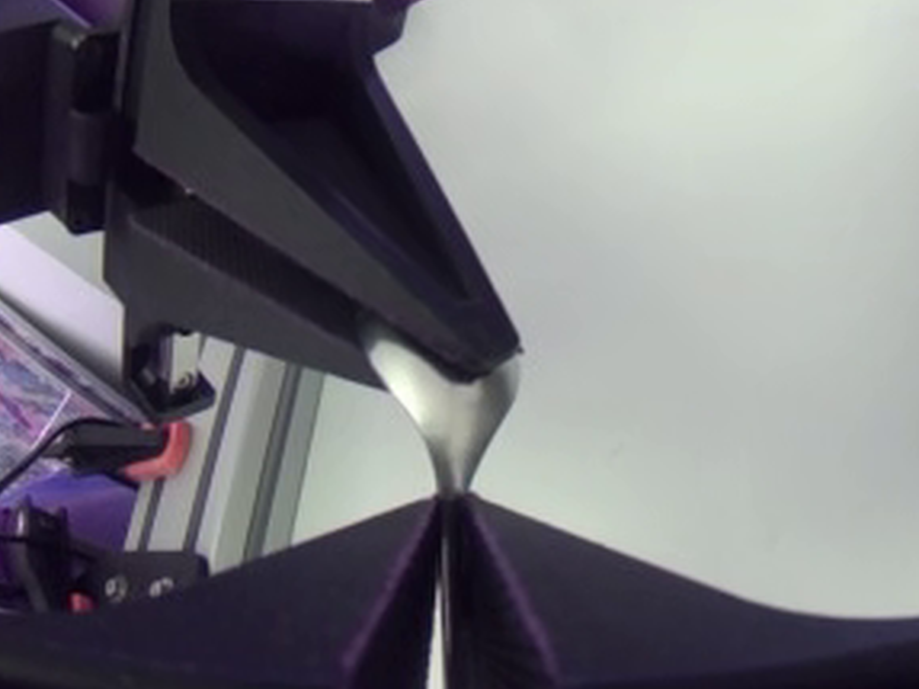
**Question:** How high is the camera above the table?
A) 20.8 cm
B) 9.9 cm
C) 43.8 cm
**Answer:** A

